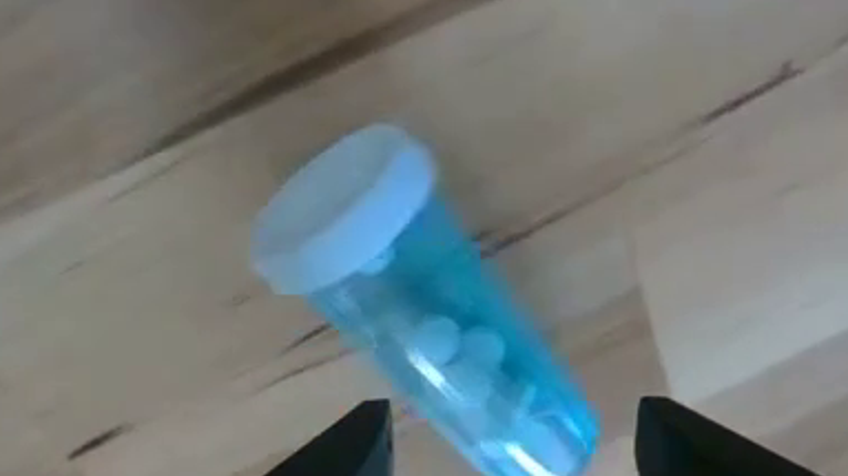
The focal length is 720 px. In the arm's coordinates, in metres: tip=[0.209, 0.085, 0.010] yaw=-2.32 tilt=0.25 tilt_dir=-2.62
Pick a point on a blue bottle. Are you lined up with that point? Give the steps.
Blue bottle: at (428, 315)
Spot straight below the gripper: (516, 402)
Error right in the image ≈ -0.014 m
Error up in the image ≈ 0.016 m
Image right, in the arm's axes = (cos(yaw), sin(yaw)) = (cos(-2.32), sin(-2.32)) = (-0.681, -0.732)
Image up, in the arm's axes = (-sin(yaw), cos(yaw)) = (0.732, -0.681)
Move = error right * image right + error up * image up = -0.014 * (-0.681, -0.732) + 0.016 * (0.732, -0.681) = (0.021, -0.001) m
Target = tip + move = (0.209, 0.085) + (0.021, -0.001) = (0.230, 0.084) m
Length of the move = sqrt(0.021^2 + (-0.001)^2) = 0.021 m
Lined up (within 0.02 m)? 0.021 >= 0.02, so no
